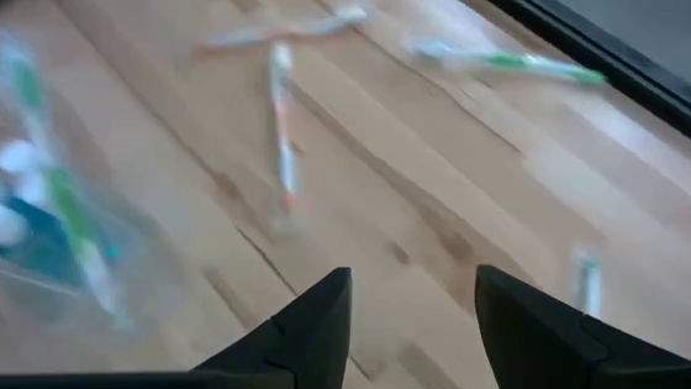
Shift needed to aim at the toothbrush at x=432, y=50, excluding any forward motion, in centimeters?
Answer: 3.9 cm right; 7.4 cm up
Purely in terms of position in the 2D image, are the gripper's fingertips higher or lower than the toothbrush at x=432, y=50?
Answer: lower
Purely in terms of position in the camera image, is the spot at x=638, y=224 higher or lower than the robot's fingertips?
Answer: higher
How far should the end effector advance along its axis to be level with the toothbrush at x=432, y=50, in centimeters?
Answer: about 34.5 cm
